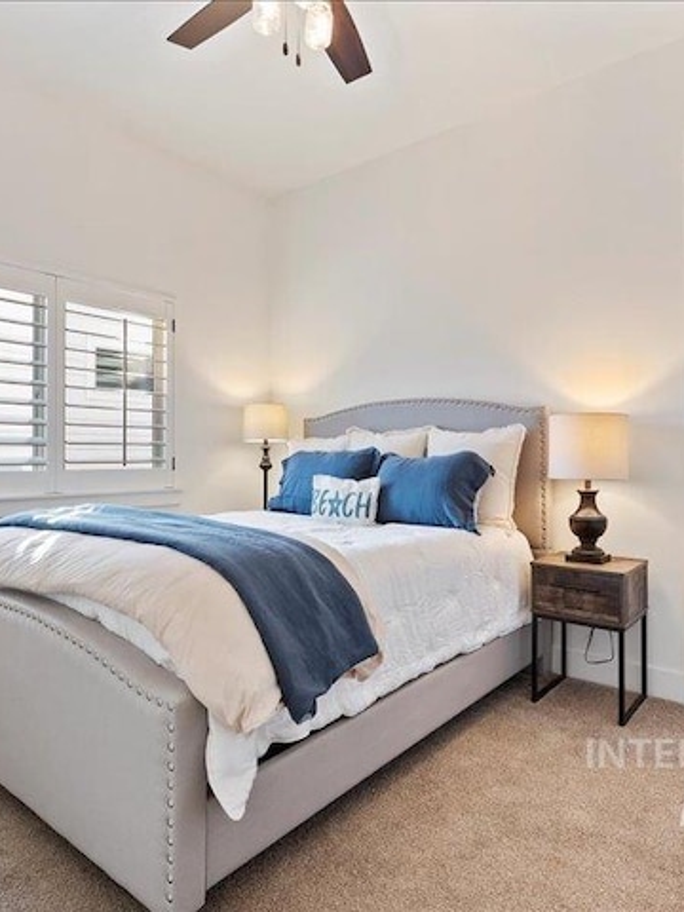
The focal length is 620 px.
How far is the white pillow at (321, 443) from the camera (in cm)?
369.3
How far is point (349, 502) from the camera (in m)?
2.932
